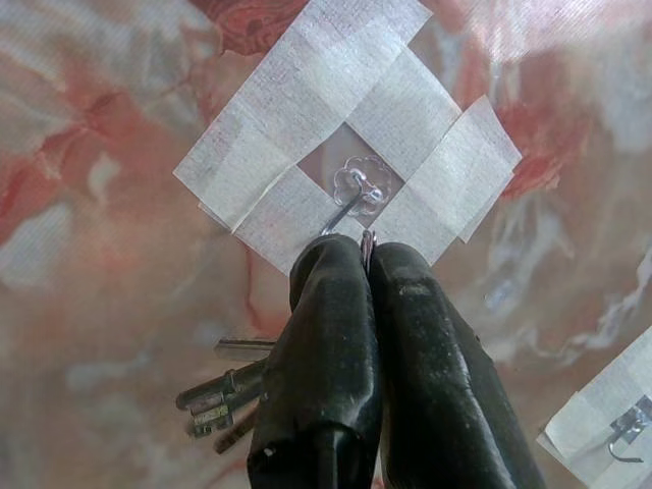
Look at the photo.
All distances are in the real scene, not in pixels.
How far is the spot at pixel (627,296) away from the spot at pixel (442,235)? Roughly 0.116 m.
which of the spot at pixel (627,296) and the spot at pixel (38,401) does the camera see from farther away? The spot at pixel (627,296).
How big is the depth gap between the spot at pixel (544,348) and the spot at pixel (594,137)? Roughly 0.032 m.
